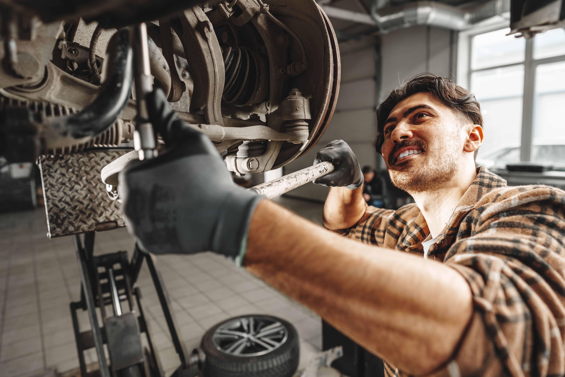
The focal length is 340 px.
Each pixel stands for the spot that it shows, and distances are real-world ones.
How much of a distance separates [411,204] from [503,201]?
796 mm

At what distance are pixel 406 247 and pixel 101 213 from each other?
1.24m

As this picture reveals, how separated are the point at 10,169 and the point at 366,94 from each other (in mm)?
8290

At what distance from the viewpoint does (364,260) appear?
1.85 feet

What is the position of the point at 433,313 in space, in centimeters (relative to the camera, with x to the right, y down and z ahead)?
(24, 20, 54)

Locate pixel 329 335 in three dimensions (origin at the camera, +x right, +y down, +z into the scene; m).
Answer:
(0.33, 1.04, 2.41)

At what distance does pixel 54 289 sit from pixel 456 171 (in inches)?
160

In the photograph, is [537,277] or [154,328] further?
[154,328]

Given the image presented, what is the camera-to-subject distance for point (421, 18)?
4.46 meters

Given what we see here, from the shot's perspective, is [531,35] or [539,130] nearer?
[531,35]

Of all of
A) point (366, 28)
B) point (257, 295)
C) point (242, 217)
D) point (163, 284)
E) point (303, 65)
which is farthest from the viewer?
point (366, 28)

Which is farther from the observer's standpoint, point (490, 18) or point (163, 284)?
point (490, 18)

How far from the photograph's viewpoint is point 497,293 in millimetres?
573

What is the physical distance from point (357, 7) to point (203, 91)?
19.4 ft

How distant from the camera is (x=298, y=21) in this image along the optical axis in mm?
1043

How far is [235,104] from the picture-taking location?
1.18m

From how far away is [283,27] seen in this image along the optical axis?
1.04 m

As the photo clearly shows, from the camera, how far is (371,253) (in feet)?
1.91

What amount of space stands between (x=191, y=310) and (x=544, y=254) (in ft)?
9.82

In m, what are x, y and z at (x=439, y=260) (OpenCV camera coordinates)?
(0.48, 0.22, 1.03)

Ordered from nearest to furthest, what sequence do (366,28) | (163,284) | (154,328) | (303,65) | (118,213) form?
(303,65)
(118,213)
(163,284)
(154,328)
(366,28)

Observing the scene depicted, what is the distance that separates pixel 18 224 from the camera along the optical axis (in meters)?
6.82

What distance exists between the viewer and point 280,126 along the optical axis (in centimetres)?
105
